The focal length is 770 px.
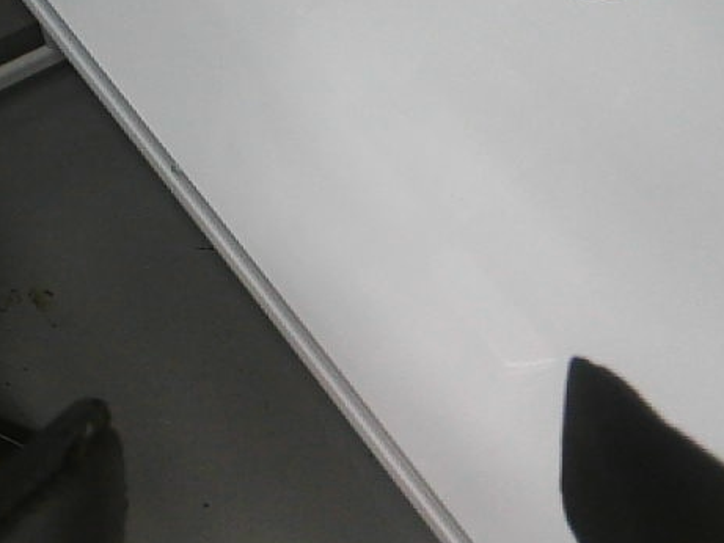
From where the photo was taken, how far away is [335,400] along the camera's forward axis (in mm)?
458

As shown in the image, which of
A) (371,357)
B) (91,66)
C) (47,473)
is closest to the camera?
(47,473)

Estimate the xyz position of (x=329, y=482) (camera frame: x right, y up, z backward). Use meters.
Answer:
(-0.049, -0.308, -1.148)

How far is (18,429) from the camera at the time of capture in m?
1.089

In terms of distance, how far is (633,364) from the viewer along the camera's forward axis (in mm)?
356

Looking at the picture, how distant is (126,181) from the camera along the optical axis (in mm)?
1290

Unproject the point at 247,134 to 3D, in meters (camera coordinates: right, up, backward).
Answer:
(-0.068, 0.082, -0.454)

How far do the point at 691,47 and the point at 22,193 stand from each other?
1.164 metres

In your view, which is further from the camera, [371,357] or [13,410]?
[13,410]

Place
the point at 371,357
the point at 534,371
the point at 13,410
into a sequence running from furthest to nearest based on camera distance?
the point at 13,410
the point at 371,357
the point at 534,371

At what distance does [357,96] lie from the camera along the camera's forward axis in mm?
406

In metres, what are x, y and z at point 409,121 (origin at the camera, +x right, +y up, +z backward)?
(0.024, 0.076, -0.392)

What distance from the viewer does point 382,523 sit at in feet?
3.735

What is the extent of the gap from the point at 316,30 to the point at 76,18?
0.204 metres

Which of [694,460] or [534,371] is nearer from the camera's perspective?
[694,460]

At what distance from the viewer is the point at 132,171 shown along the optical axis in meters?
1.298

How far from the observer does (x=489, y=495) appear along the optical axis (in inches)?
16.41

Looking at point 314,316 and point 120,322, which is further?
point 120,322

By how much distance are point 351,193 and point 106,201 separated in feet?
3.111

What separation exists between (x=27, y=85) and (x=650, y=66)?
1.251 meters

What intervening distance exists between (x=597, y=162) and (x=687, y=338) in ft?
0.276

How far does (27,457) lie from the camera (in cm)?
9.3

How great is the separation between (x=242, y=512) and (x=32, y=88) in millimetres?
805
